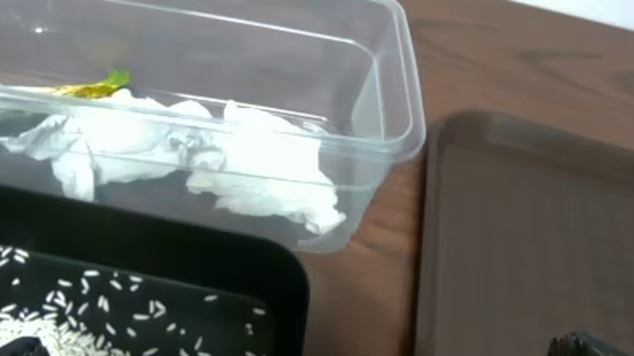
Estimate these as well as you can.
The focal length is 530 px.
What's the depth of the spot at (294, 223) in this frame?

11.2 inches.

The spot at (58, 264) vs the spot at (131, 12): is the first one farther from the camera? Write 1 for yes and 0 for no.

0

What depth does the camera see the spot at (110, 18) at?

12.4 inches.

